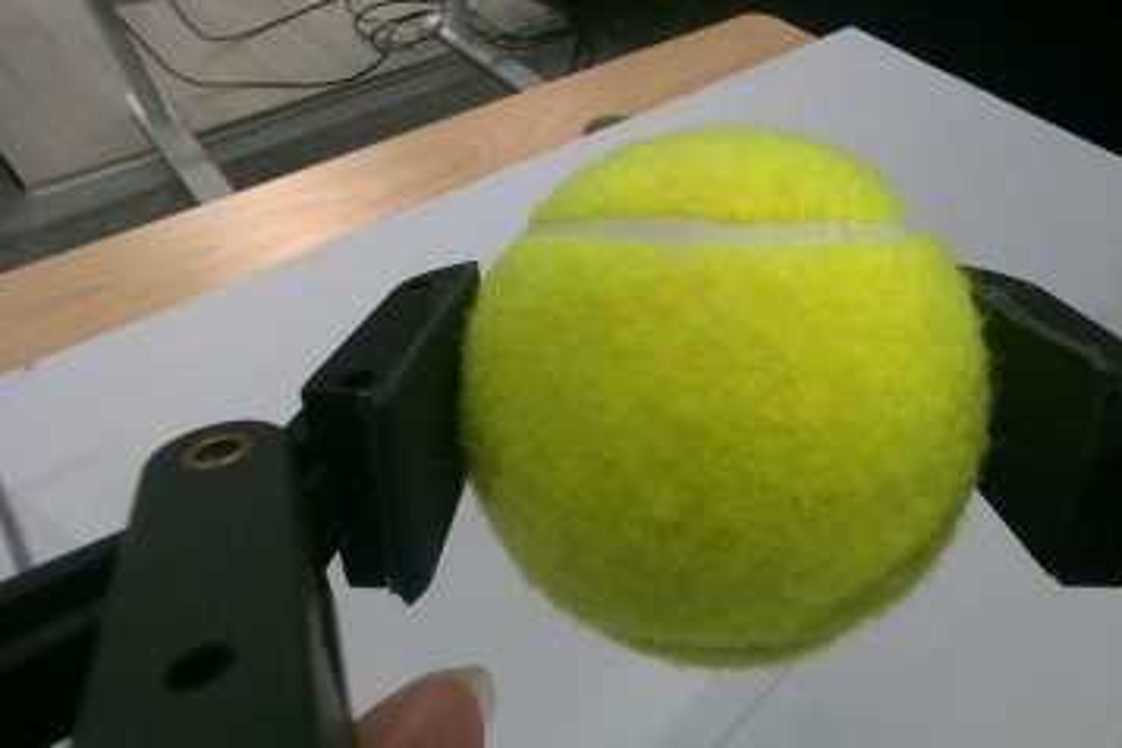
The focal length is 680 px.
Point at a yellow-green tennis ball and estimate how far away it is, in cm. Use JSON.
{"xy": [727, 381], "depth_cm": 7.3}
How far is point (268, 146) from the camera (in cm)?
157.2
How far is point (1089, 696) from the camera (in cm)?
23.7
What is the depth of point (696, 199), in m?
0.082
